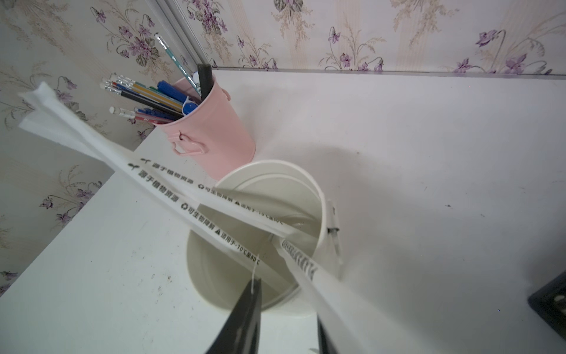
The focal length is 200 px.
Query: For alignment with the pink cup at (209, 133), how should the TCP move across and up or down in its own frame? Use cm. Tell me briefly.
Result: You'd move 9.6 cm to the left and 2.1 cm up.
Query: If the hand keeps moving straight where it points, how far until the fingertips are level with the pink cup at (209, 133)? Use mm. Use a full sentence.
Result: The along-axis distance from the fingertips to the pink cup at (209, 133) works out to 179 mm.
